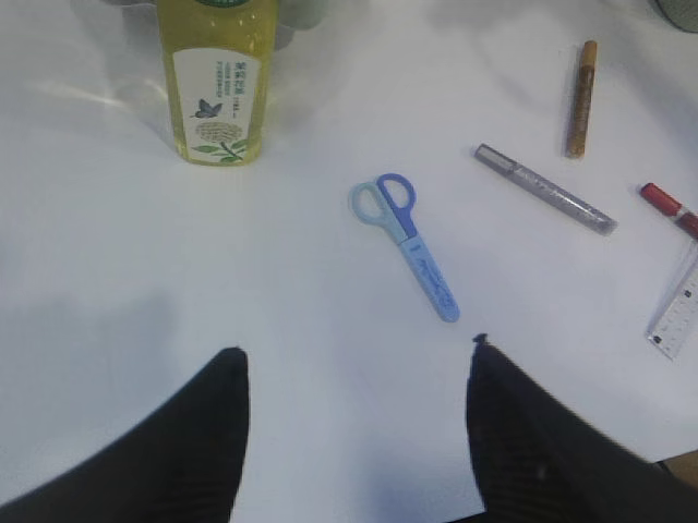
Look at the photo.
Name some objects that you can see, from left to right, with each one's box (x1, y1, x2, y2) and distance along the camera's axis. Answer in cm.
1. yellow liquid bottle: [157, 0, 278, 166]; 27.4 cm
2. blue scissors: [350, 173, 460, 323]; 40.1 cm
3. silver marker pen: [474, 144, 617, 235]; 43.7 cm
4. brown pen: [567, 40, 598, 159]; 46.5 cm
5. red marker pen: [640, 183, 698, 240]; 46.0 cm
6. clear ruler: [648, 260, 698, 360]; 43.2 cm

